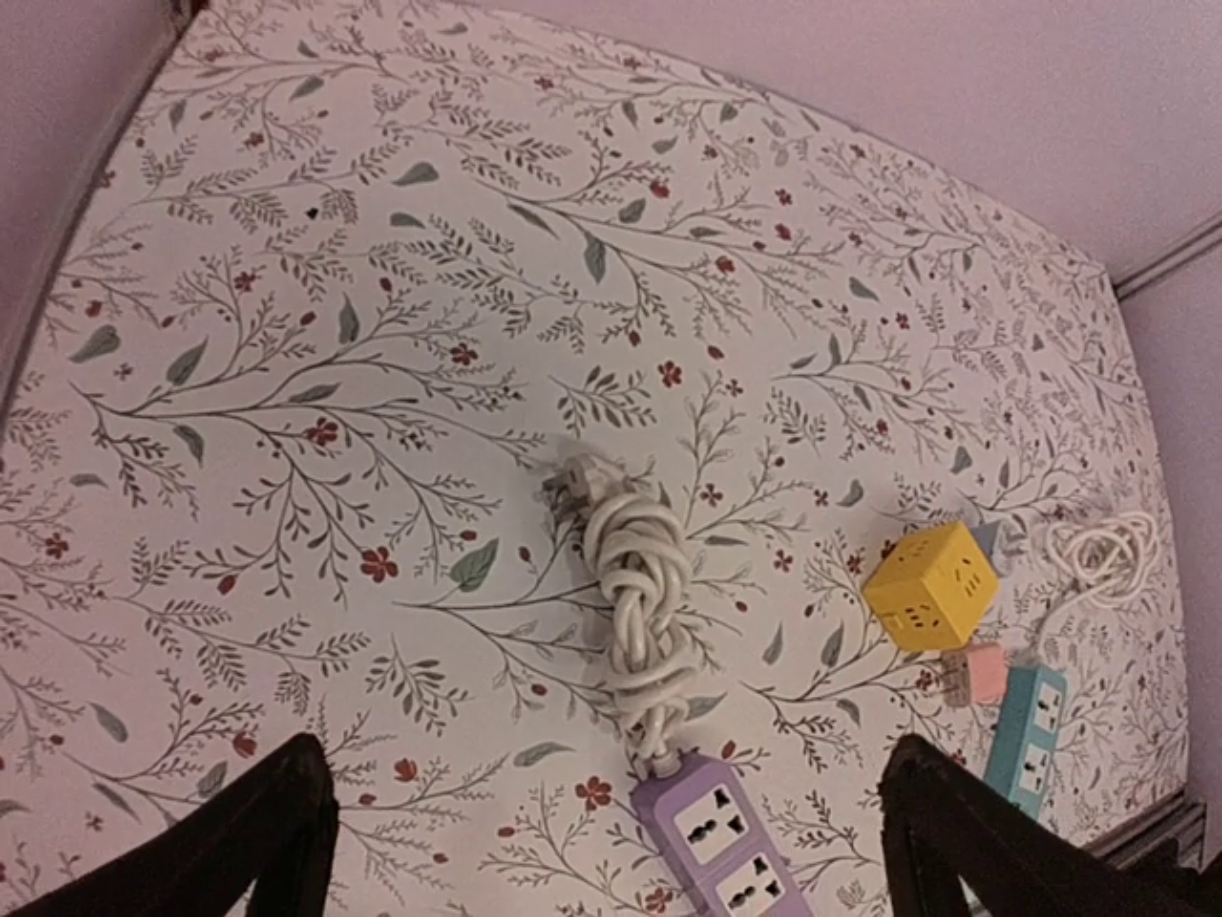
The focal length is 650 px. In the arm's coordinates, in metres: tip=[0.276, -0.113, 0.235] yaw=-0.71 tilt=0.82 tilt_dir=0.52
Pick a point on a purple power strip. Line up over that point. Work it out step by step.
Purple power strip: at (697, 816)
Spot straight below the gripper: (445, 697)
Gap right in the picture ≈ 0.124 m
Gap up in the picture ≈ -0.063 m
Picture right, in the arm's axes = (cos(yaw), sin(yaw)) = (cos(-0.71), sin(-0.71)) = (0.758, -0.652)
Picture up, in the arm's axes = (-sin(yaw), cos(yaw)) = (0.652, 0.758)
Move = gap right · picture right + gap up · picture up = 0.124 · (0.758, -0.652) + (-0.063) · (0.652, 0.758) = (0.053, -0.129) m
Goal = tip + move = (0.276, -0.113) + (0.053, -0.129) = (0.329, -0.242) m
Distance to move = √(0.053² + (-0.129)²) = 0.139 m
Lined up before the move (within 0.02 m)? 0.139 ≥ 0.02, so no
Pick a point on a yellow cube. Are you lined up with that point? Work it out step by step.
Yellow cube: at (930, 591)
Spot straight below the gripper: (445, 697)
Gap right in the picture ≈ 0.269 m
Gap up in the picture ≈ 0.053 m
Picture right, in the arm's axes = (cos(yaw), sin(yaw)) = (cos(-0.71), sin(-0.71)) = (0.758, -0.652)
Picture up, in the arm's axes = (-sin(yaw), cos(yaw)) = (0.652, 0.758)
Move = gap right · picture right + gap up · picture up = 0.269 · (0.758, -0.652) + 0.053 · (0.652, 0.758) = (0.238, -0.135) m
Goal = tip + move = (0.276, -0.113) + (0.238, -0.135) = (0.514, -0.248) m
Distance to move = √(0.238² + (-0.135)²) = 0.274 m
Lined up (within 0.02 m)? 0.274 ≥ 0.02, so no
